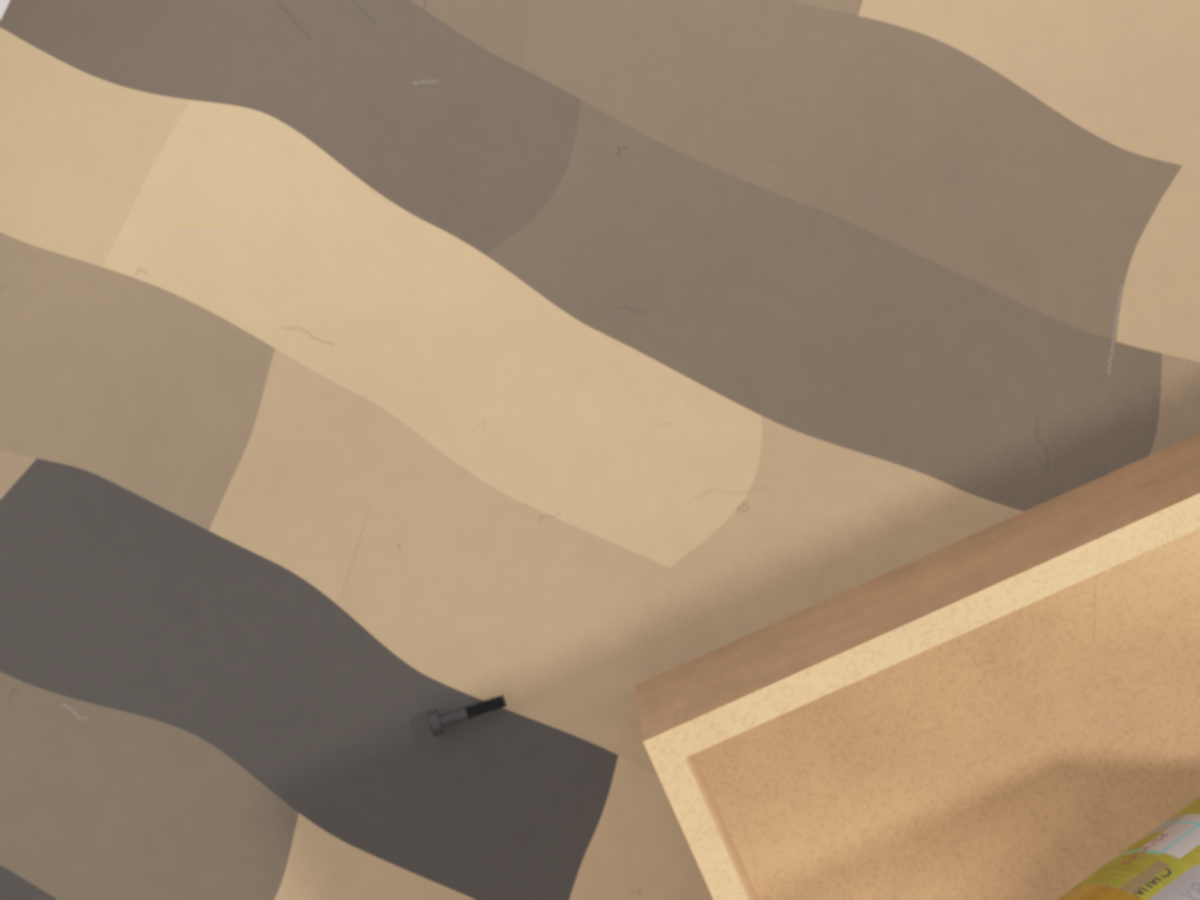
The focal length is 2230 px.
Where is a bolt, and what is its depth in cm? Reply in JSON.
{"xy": [462, 714], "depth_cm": 63.3}
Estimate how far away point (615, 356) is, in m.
0.638
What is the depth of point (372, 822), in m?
0.639
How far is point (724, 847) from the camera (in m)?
0.519
